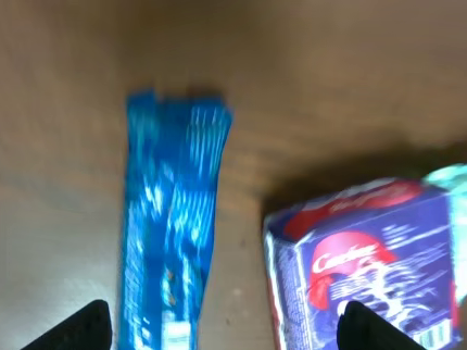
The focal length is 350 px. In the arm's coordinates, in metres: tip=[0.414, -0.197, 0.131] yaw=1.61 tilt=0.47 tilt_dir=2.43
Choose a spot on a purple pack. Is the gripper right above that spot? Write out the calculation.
Purple pack: pixel (358, 248)
Where the gripper would land: (157, 233)
Offset right in the picture ≈ 0.111 m
Offset up in the picture ≈ -0.007 m
Picture right, in the arm's axes = (cos(yaw), sin(yaw)) = (cos(1.61), sin(1.61)) = (-0.039, 0.999)
Picture up, in the arm's axes = (-sin(yaw), cos(yaw)) = (-0.999, -0.039)
Move = offset right × picture right + offset up × picture up = 0.111 × (-0.039, 0.999) + (-0.007) × (-0.999, -0.039) = (0.003, 0.111) m
Goal = tip + move = (0.414, -0.197) + (0.003, 0.111) = (0.417, -0.086) m
Length of the move = √(0.003² + 0.111²) = 0.111 m
Lined up (within 0.02 m)? 0.111 ≥ 0.02, so no
